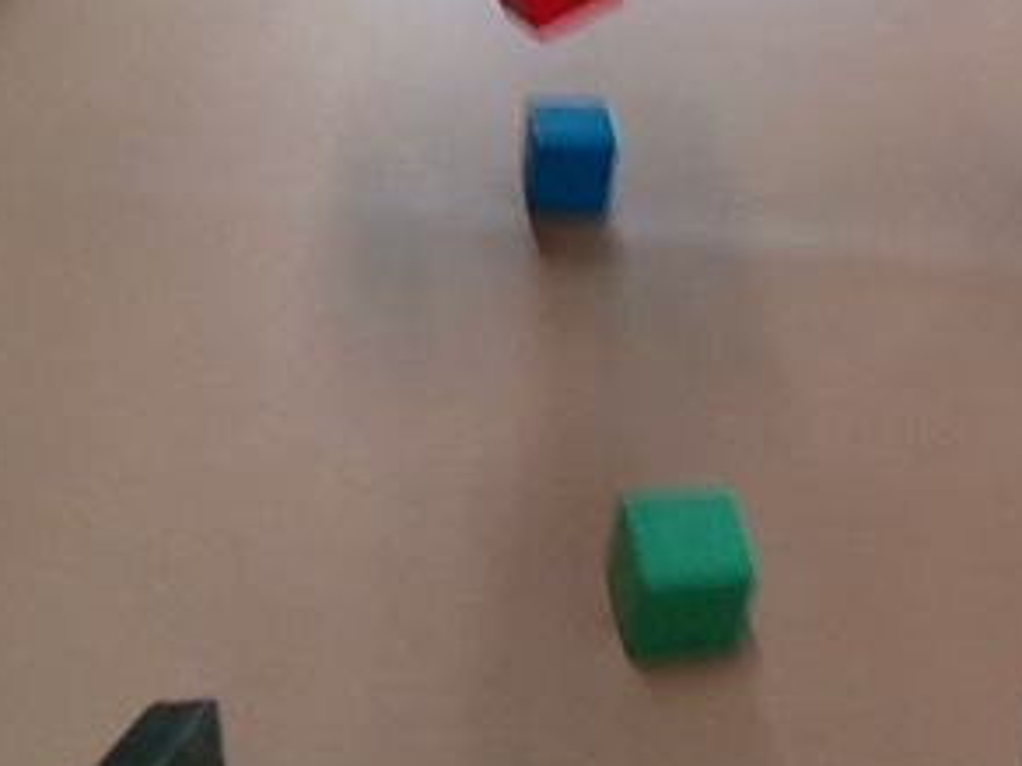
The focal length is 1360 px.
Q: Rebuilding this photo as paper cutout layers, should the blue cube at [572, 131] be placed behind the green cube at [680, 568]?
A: yes
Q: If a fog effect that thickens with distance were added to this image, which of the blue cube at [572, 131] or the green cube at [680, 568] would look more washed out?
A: the blue cube
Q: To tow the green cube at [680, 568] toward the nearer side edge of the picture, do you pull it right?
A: yes
